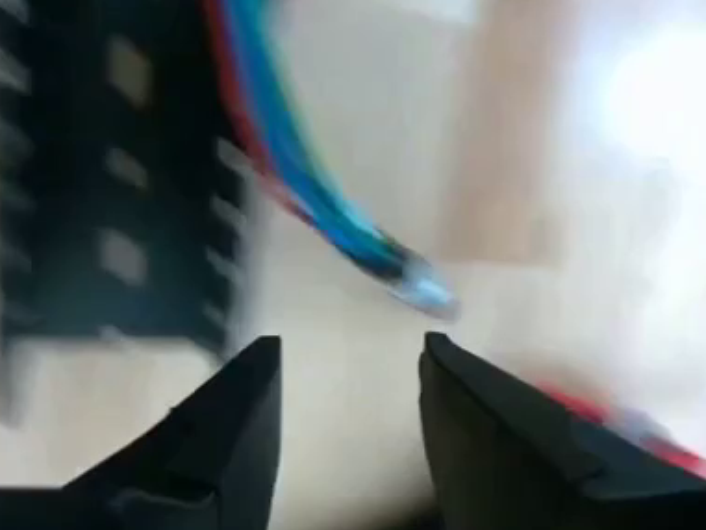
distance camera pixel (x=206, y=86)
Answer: 6.0 in
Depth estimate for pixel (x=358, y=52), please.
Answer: 6.5 in
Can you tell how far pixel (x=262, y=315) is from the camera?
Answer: 7.0 in
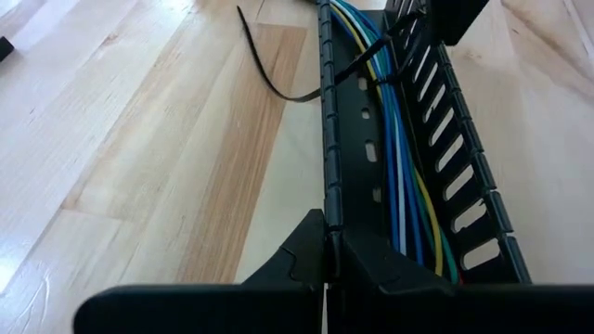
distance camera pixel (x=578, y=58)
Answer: 7.8 in
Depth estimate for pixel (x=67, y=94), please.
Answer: 7.3 in
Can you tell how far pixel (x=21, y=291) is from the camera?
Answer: 5.0 in
